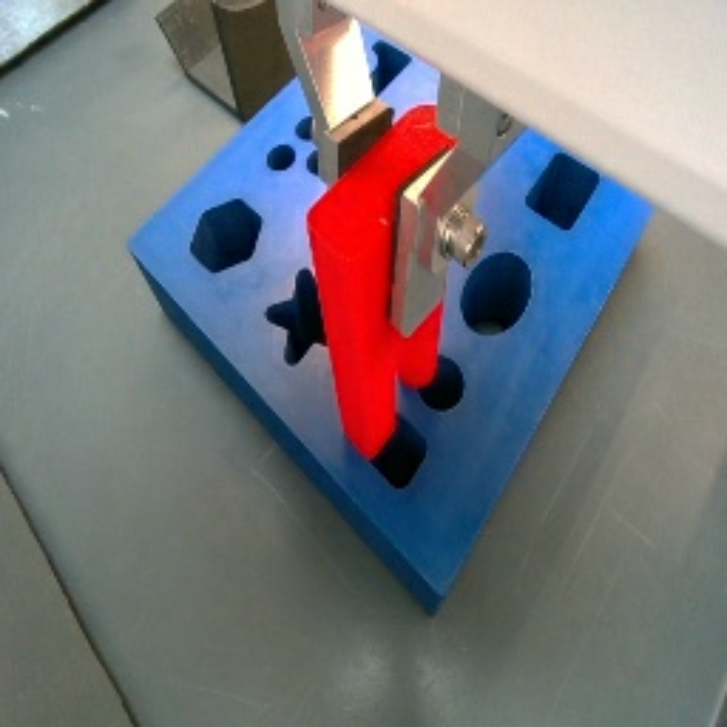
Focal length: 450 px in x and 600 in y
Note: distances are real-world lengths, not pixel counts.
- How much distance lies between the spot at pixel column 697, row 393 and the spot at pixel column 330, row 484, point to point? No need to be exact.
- 22 cm
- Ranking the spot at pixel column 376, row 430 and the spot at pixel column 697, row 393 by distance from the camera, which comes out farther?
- the spot at pixel column 697, row 393
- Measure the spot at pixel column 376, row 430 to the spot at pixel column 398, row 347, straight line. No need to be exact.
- 4 cm
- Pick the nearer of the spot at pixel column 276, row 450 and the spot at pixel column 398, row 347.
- the spot at pixel column 398, row 347
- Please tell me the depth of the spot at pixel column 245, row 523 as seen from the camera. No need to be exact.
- 24 cm
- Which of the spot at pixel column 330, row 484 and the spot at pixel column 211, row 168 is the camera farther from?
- the spot at pixel column 211, row 168
